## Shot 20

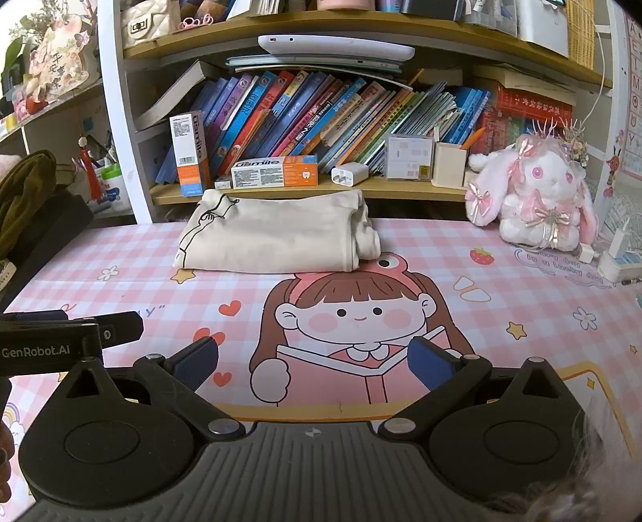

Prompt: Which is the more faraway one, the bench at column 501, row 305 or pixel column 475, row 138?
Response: I think pixel column 475, row 138.

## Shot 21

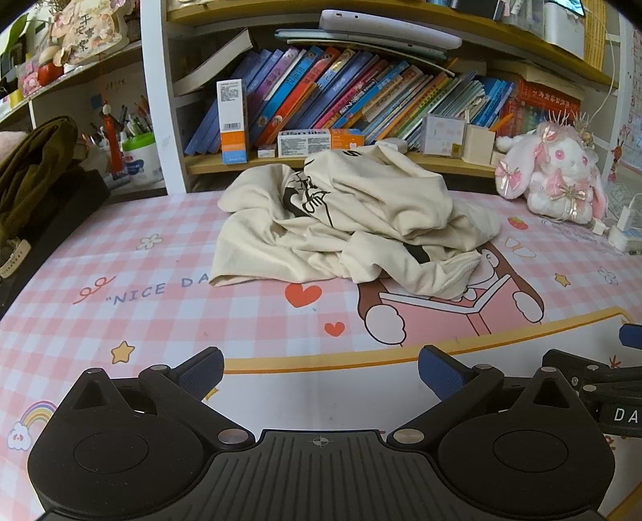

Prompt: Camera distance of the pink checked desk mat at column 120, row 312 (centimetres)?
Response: Roughly 24.6 cm.

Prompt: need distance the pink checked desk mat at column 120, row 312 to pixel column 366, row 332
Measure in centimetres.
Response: Just about 23.6 cm.

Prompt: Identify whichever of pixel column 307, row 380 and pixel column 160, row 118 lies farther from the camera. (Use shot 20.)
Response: It would be pixel column 160, row 118.

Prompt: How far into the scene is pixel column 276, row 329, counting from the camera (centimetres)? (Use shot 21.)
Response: That's 23.5 cm.

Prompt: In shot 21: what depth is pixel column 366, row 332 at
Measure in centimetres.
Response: 23.4 cm, roughly.

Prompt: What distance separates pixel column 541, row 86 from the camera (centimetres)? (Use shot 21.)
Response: I'd estimate 41.2 cm.

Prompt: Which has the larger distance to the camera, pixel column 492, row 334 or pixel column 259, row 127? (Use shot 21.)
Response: Pixel column 259, row 127.

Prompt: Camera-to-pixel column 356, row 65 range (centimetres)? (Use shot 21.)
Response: Approximately 40.9 cm.

